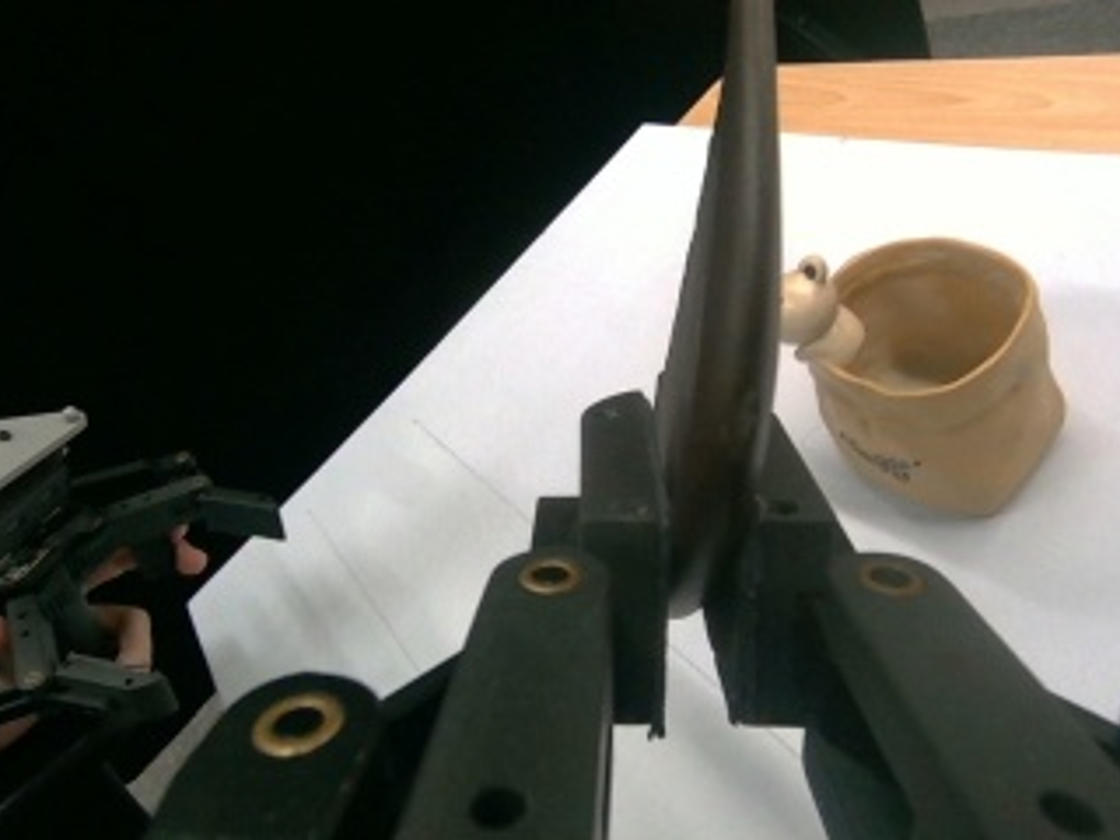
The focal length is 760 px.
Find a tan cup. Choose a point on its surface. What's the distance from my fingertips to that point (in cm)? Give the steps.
Where the fingertips would meet: pixel (664, 463), depth ≈ 11.2 cm
Tan cup: pixel (943, 404), depth ≈ 23.2 cm
Ahead = object depth - fingertip depth = 23.2 - 11.2 = 12.0 cm
Right of the fingertips ≈ 9.5 cm
Down from the fingertips ≈ -1.1 cm
Distance = sqrt(ahead^2 + right^2 + down^2) = sqrt(12.0^2 + 9.5^2 + (-1.1)^2) = 15.3 cm
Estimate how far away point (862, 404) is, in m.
0.25
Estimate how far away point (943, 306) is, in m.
0.28
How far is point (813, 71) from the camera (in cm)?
57.0
